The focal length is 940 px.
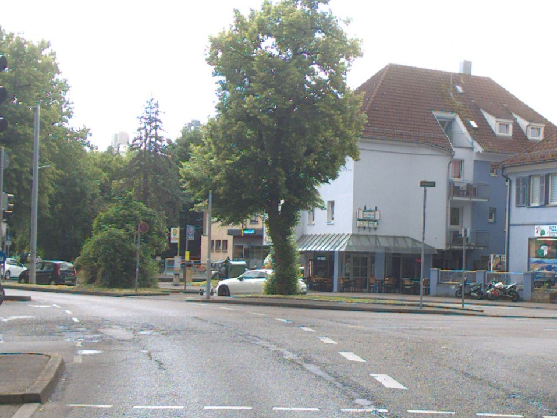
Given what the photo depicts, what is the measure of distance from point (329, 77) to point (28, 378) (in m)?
25.8

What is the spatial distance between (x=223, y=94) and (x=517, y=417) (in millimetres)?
29847

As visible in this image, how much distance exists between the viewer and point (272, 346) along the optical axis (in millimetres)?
16663

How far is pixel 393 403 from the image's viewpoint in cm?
994

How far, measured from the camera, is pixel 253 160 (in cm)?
3832

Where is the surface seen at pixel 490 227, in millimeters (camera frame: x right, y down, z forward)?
(13733, 1140, 59980)

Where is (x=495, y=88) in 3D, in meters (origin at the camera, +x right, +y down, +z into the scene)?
(15.25, -8.06, 65.74)

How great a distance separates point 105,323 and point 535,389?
12438 millimetres

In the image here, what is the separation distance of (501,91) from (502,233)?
10.9 metres

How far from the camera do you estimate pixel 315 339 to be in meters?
18.3

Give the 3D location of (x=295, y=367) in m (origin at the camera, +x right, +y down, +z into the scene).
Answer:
(0.25, 2.15, 13.31)

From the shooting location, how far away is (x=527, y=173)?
52.3m

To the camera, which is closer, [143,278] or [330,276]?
[143,278]

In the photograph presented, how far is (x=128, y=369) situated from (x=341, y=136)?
862 inches

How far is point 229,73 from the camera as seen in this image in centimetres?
3499

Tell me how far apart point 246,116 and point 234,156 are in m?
4.84

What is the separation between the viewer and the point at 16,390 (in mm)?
9838

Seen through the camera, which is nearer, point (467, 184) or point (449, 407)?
point (449, 407)

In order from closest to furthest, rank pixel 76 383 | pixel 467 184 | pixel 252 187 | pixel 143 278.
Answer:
1. pixel 76 383
2. pixel 252 187
3. pixel 143 278
4. pixel 467 184

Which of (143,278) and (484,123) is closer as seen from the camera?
(143,278)

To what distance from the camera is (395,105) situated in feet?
196

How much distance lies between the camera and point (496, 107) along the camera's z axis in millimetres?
63975

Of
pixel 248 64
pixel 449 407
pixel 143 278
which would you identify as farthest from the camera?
pixel 143 278
